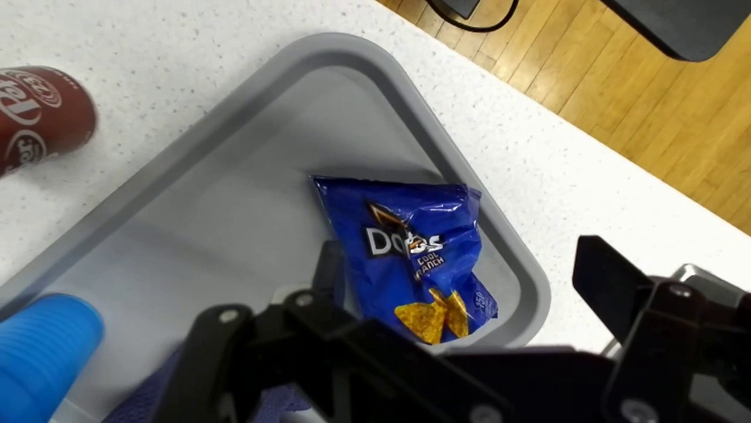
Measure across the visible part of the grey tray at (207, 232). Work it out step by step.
Physical size ≈ 30.4 cm
Edge pixels: (84, 298), (421, 98)
Apparent size = sqrt((421 - 84)^2 + (298 - 98)^2) = 392 px
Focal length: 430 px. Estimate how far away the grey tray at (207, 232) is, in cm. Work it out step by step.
Distance from the camera = focal length * physical size / apparent size = 430 * 30.4 / 392 = 33.3 cm
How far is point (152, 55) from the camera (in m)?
0.283
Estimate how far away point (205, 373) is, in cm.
8.6
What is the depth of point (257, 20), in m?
0.280
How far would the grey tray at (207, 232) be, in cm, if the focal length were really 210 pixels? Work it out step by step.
Distance from the camera = focal length * physical size / apparent size = 210 * 30.4 / 392 = 16.3 cm
